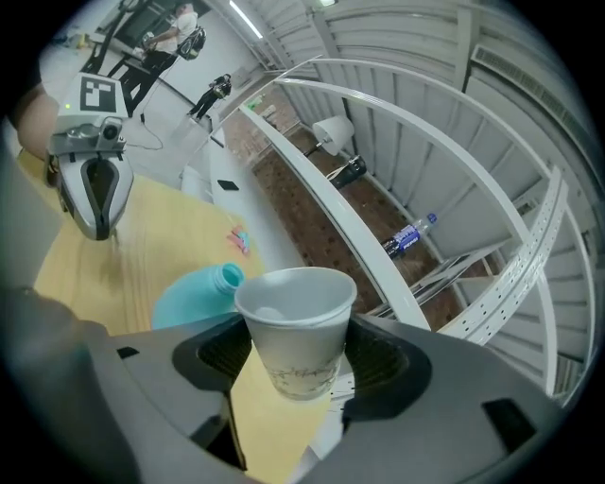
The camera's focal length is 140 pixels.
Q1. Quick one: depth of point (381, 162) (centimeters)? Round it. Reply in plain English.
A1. Maybe 72 cm.

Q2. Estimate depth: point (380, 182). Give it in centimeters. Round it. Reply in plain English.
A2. That's 90 cm.

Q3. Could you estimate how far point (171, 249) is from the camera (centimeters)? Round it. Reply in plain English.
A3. Maybe 20 cm.

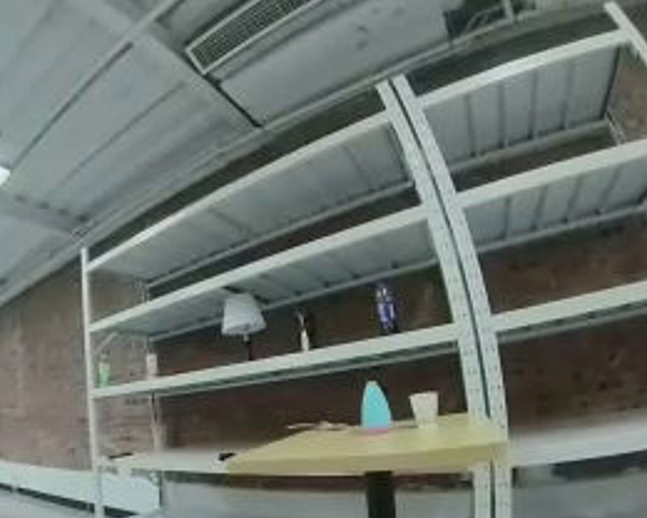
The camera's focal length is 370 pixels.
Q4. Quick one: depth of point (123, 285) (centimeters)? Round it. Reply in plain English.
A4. Maybe 281 cm.

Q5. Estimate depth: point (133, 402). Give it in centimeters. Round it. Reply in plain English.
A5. That's 244 cm.

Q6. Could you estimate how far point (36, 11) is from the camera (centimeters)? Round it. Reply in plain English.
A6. Maybe 146 cm.

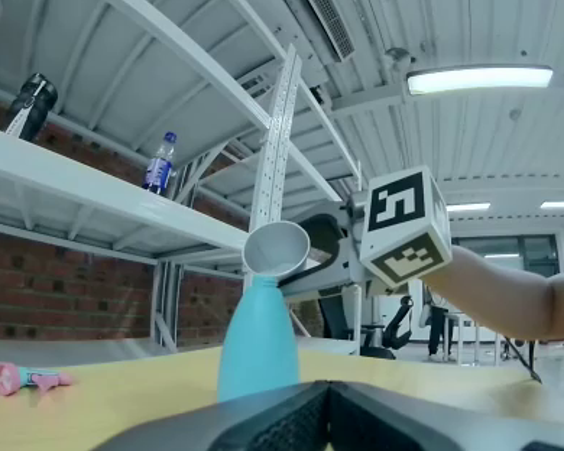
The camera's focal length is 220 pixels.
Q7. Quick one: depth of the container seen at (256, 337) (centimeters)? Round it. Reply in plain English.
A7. Maybe 17 cm.

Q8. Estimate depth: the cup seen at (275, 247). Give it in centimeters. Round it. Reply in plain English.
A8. That's 27 cm.

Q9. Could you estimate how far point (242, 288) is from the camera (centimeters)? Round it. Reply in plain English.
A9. Maybe 140 cm.

